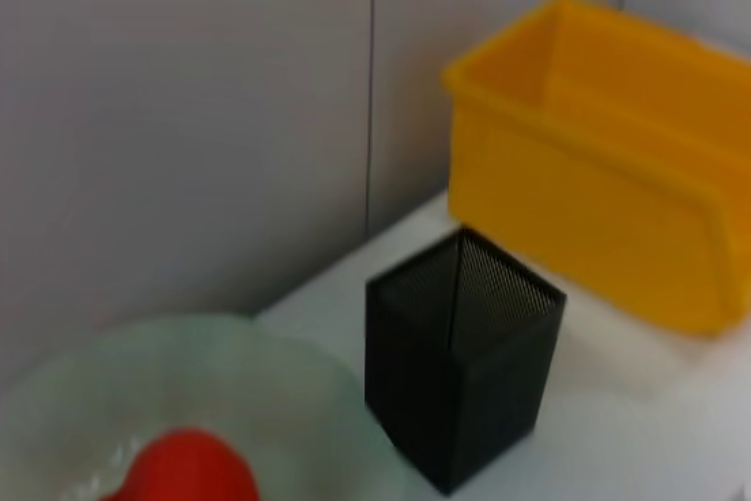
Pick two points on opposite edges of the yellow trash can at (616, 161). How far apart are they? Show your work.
True size ~ 16.9 cm
Edge pixels: (571, 277), (669, 30)
Apparent size = sqrt((669 - 571)**2 + (277 - 30)**2) = 266 px
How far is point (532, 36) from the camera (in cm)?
56.6
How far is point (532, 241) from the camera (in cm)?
56.1
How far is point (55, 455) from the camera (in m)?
0.44
